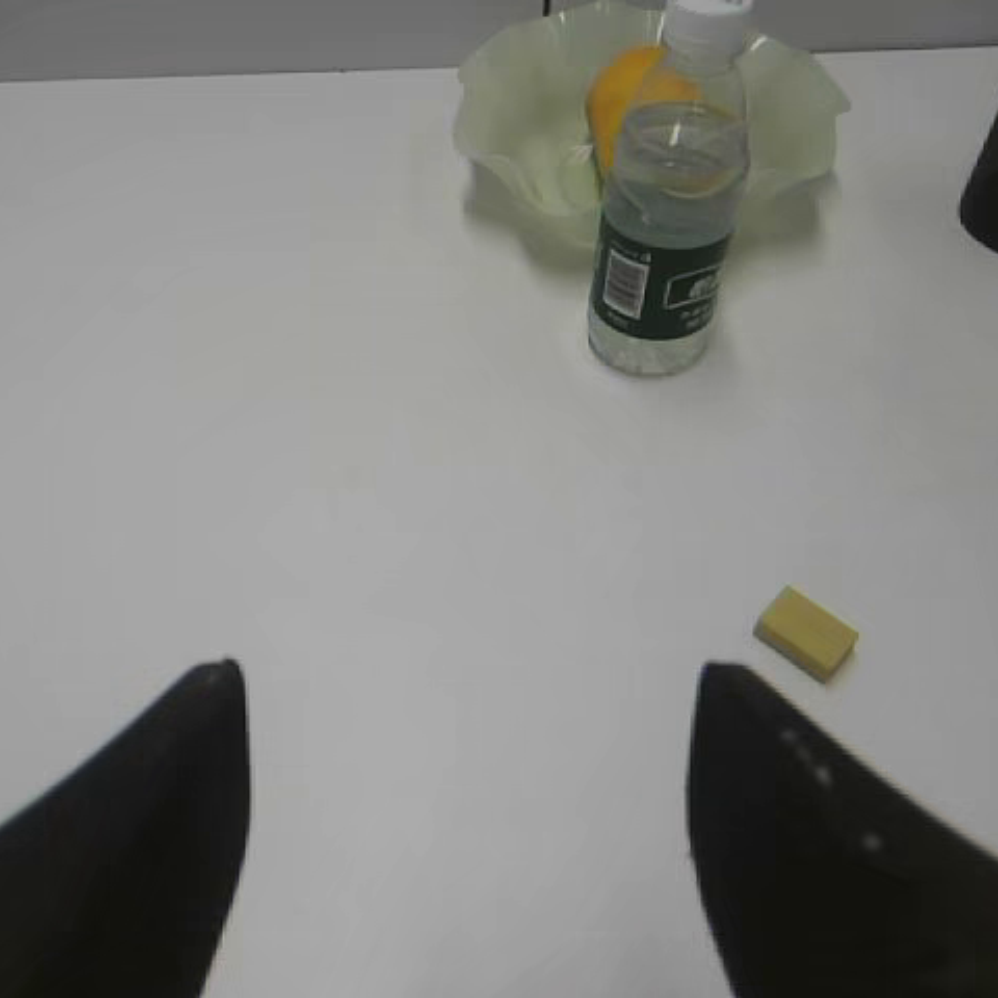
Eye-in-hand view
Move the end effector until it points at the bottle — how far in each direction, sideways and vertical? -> 89mm to the right, 35mm up.
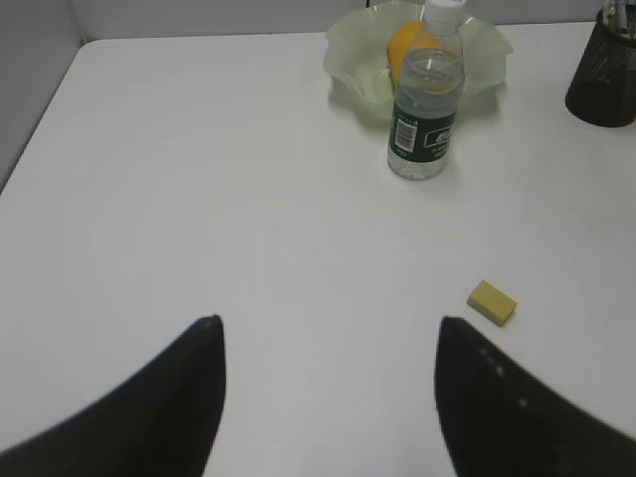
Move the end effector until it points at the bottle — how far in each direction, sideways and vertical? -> 89mm to the right, 34mm up.
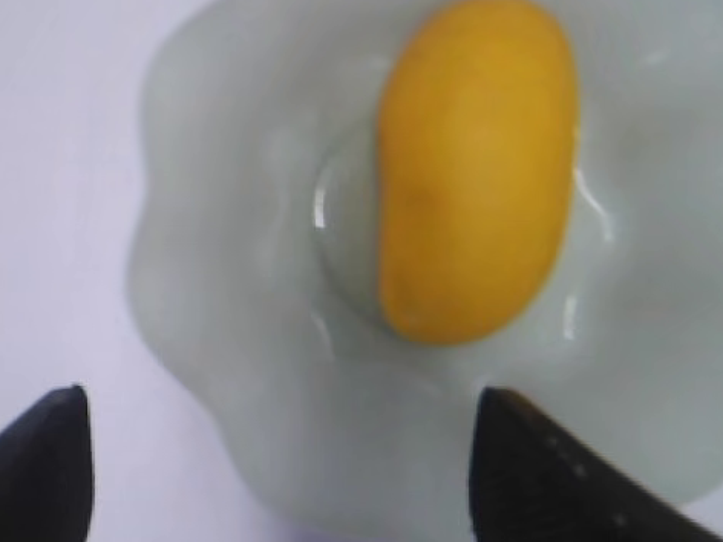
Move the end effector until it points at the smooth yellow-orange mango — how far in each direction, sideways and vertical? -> 64mm to the right, 28mm up.
